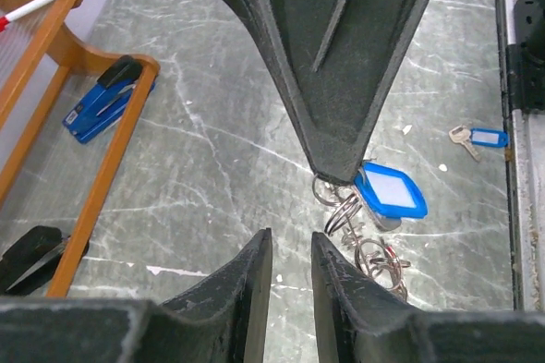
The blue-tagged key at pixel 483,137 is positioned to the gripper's right.
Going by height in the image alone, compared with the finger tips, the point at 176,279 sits lower.
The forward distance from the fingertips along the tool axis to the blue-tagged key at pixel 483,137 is 0.272 m.
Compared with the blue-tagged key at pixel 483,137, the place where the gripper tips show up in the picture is lower.
